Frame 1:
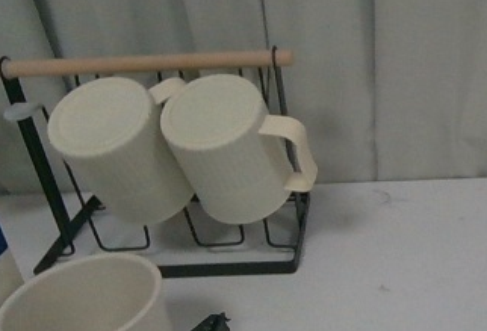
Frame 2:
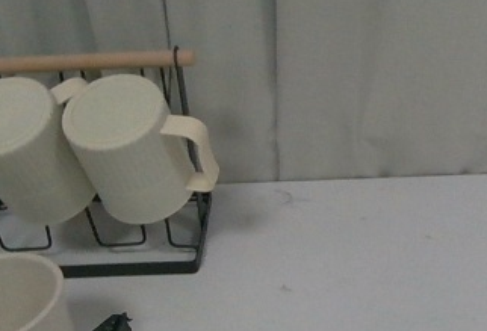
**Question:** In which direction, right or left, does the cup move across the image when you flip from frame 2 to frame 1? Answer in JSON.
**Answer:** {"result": "right"}

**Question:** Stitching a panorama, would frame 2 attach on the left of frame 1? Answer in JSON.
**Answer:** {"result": "no"}

